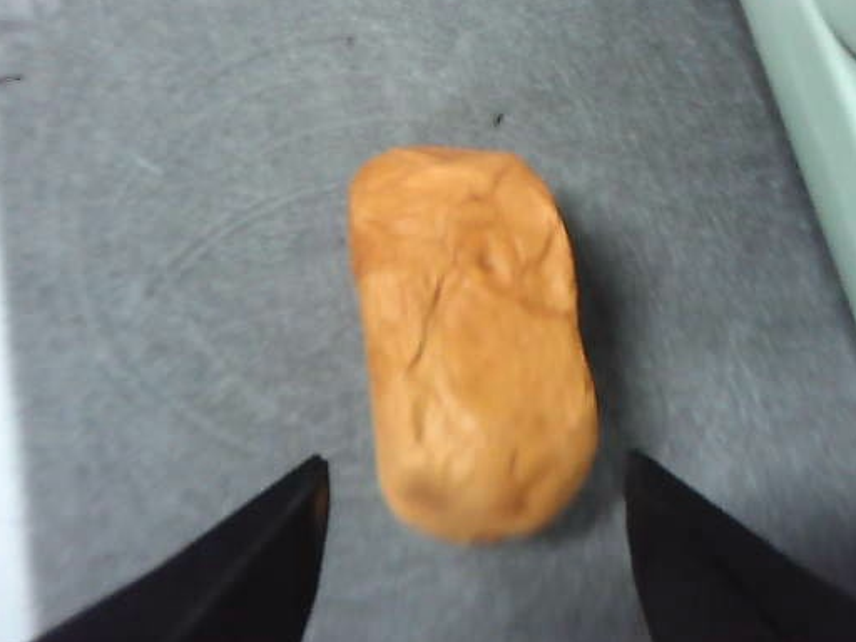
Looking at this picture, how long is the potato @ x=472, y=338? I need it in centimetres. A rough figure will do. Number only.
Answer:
9
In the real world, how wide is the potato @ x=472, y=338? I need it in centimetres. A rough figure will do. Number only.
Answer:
4
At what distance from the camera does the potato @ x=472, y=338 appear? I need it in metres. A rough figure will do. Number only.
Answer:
0.15
